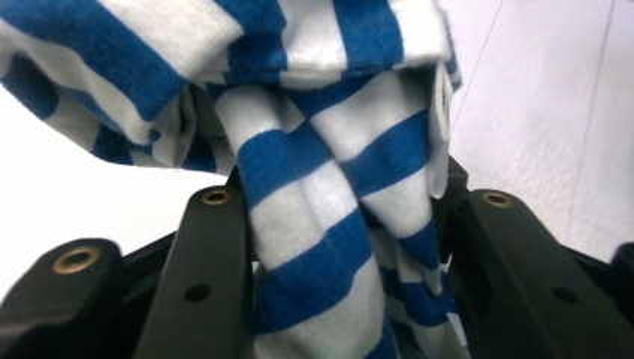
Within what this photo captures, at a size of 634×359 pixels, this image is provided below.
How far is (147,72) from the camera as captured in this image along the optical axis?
0.205ft

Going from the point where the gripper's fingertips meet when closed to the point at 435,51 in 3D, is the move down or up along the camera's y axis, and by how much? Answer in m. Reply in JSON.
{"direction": "up", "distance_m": 0.024}

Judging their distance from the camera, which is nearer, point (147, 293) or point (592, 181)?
point (147, 293)

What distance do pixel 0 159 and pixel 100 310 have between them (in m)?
0.220

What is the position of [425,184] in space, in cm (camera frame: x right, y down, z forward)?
(2.7, 0.1, 8.1)

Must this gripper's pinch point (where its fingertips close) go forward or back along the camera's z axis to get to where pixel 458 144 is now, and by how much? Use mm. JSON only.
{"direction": "forward", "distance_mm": 121}

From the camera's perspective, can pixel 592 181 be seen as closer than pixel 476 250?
No

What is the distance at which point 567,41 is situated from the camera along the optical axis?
0.906ft

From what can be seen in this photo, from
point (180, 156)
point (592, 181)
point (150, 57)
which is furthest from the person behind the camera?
point (592, 181)

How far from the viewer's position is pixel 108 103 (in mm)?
68

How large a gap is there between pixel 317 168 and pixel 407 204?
2.3cm

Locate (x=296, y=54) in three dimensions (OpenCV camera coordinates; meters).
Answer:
(-0.004, -0.027, 0.069)

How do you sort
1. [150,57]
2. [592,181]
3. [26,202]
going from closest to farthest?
1. [150,57]
2. [26,202]
3. [592,181]

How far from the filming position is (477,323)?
68mm

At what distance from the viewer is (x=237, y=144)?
0.074m

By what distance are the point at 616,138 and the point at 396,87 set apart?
0.263 metres

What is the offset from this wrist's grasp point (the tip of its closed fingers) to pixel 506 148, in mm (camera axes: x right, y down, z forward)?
(130, -17, 123)

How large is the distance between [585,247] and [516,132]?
88 millimetres

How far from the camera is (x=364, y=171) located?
0.080 m

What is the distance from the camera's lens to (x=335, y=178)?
3.13 inches

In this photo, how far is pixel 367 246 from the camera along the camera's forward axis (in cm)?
7.7

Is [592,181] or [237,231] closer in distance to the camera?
[237,231]

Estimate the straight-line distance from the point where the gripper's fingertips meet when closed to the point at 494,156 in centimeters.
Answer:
17.0

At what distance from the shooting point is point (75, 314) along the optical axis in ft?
0.165

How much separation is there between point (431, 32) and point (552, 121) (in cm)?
22.9

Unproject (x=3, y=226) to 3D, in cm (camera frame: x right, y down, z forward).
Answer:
(-18.1, 2.7, 18.7)

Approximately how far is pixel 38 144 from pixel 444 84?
24.8cm
